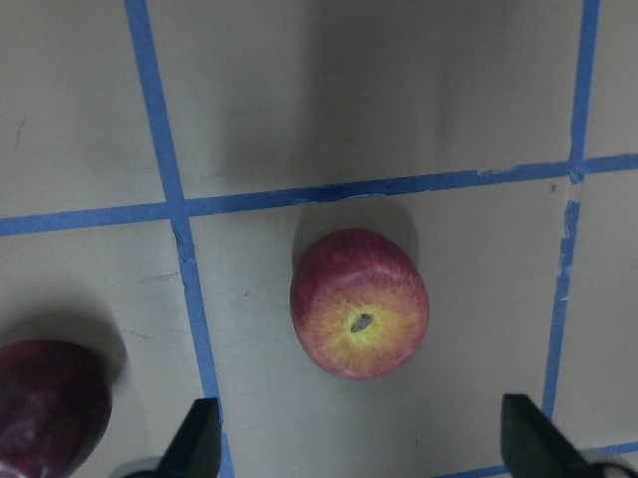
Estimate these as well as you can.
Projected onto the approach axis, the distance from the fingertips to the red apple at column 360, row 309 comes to 6.7 centimetres.
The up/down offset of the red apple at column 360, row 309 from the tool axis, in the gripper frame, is 1.7 centimetres up.
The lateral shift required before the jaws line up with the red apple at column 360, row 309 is 0.6 centimetres to the right.
